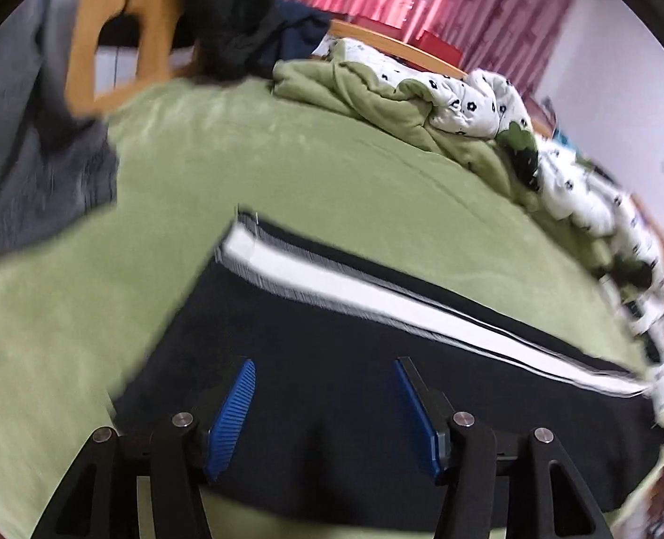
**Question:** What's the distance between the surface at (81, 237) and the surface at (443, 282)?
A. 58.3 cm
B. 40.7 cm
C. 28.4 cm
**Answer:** B. 40.7 cm

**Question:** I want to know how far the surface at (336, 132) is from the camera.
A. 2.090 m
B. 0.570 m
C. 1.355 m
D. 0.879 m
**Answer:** B. 0.570 m

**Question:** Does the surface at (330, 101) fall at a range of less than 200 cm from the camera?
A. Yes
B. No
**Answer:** A. Yes

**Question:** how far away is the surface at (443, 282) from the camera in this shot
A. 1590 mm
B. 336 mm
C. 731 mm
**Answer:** B. 336 mm

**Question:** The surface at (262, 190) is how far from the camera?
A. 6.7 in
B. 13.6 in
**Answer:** B. 13.6 in

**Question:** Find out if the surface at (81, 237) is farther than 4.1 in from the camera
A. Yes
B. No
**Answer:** A. Yes

